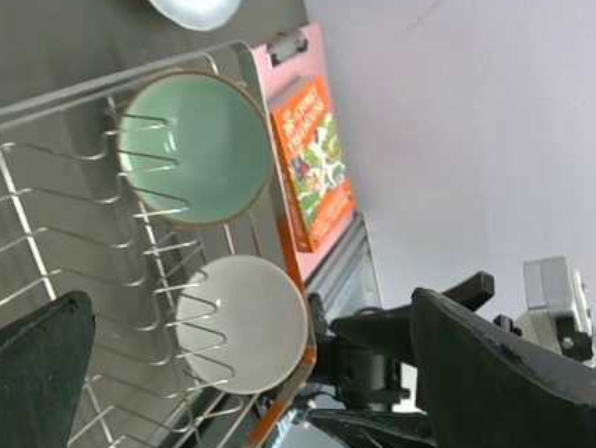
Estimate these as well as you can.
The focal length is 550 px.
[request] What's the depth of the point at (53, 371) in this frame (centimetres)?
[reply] Approximately 11.5cm.
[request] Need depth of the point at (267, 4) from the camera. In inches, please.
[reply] It's 26.3in away.
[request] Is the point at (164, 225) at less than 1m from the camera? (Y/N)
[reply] Y
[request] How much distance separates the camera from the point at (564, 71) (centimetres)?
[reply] 71.4cm.
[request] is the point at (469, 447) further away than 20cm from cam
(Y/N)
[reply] N
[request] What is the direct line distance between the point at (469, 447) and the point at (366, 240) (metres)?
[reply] Roughly 0.844m.
